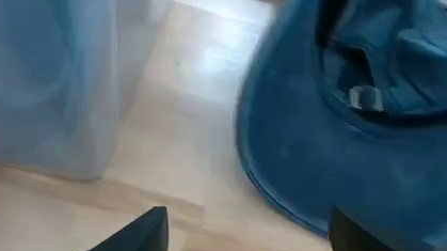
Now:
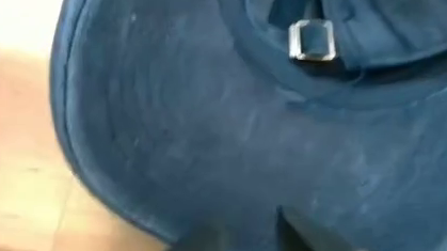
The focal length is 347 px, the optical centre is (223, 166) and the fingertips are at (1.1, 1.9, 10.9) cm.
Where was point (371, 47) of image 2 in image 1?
[406, 104]
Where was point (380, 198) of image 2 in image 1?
[414, 192]
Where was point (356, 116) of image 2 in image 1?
[398, 143]
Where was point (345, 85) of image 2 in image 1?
[389, 125]
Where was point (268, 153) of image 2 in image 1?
[339, 162]
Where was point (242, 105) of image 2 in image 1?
[324, 131]
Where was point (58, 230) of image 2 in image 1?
[208, 193]
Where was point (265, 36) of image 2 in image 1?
[335, 95]
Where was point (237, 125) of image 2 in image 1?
[320, 142]
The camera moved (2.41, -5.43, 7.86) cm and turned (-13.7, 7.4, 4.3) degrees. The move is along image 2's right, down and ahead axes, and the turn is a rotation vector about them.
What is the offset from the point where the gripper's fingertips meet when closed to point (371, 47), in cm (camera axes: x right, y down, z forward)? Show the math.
Match in image 1: (406, 104)
Lens distortion: small
Without the rotation = (406, 104) rotated by (13.7, -7.4, -4.3) degrees = (355, 7)
Disparity in y = 7 − 47 = -40 px
Pixels from centre = 7 − 166 = -159 px
Depth = (focal length × move down − pixels from centre × move ahead) ÷ disparity = (347 × (-5.43) − (-159) × 7.86) ÷ (-40) = (-1884.21 − (-1249.74)) ÷ (-40) = -634.47 ÷ (-40) = 15.9 cm
Right of the camera = (x − centre x) × depth ÷ focal length = (371 − 223) × 15.9 ÷ 347 = 6.8 cm
Down from the camera = (y − centre y) × depth ÷ focal length = (47 − 166) × 15.9 ÷ 347 = -5.5 cm
Offset = (right, down, depth) − fingertips = (6.8, -5.5, 15.9) − (1.1, 1.9, 10.9) = (5.7, -7.4, 5.0) cm
Between the fingers? no
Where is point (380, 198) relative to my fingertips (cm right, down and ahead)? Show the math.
Match in image 1: (414, 192)
Lens distortion: small
Without the rotation = (414, 192) rotated by (13.7, -7.4, -4.3) degrees = (360, 97)
Disparity in y = 97 − 198 = -101 px
Pixels from centre = 97 − 166 = -69 px
Depth = (focal length × move down − pixels from centre × move ahead) ÷ disparity = (347 × (-5.43) − (-69) × 7.86) ÷ (-101) = (-1884.21 − (-542.34)) ÷ (-101) = -1341.87 ÷ (-101) = 13.3 cm
Right of the camera = (x − centre x) × depth ÷ focal length = (380 − 223) × 13.3 ÷ 347 = 6.0 cm
Down from the camera = (y − centre y) × depth ÷ focal length = (198 − 166) × 13.3 ÷ 347 = 1.2 cm
Offset = (right, down, depth) − fingertips = (6.0, 1.2, 13.3) − (1.1, 1.9, 10.9) = (4.9, -0.7, 2.4) cm
Between the fingers? no
